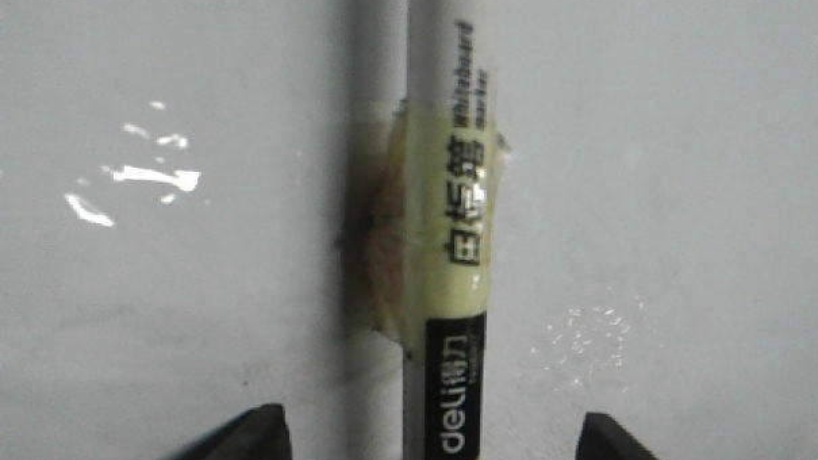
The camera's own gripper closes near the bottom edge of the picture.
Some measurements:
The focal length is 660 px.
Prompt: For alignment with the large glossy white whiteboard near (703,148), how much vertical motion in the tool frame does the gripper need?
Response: From the hand camera's perspective, the large glossy white whiteboard is offset from the gripper centerline by 1.5 inches up.

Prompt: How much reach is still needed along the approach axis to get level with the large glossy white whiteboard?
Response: For the fingertips to be even with the large glossy white whiteboard, the arm must advance 3.5 inches.

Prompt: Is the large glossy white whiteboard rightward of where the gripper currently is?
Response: yes

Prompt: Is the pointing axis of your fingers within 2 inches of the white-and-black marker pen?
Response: yes

